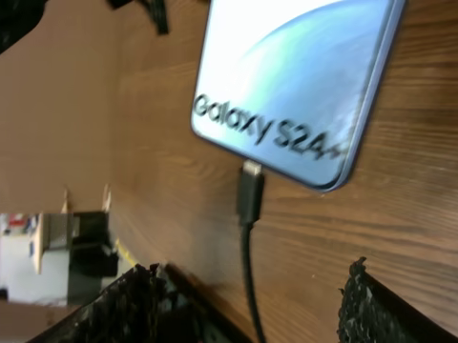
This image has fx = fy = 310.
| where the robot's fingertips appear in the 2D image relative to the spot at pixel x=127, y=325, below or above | Above |
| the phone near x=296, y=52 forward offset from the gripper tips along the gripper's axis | 32mm |
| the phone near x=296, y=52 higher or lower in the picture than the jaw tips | Higher |
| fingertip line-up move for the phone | Right 13mm; up 64mm |
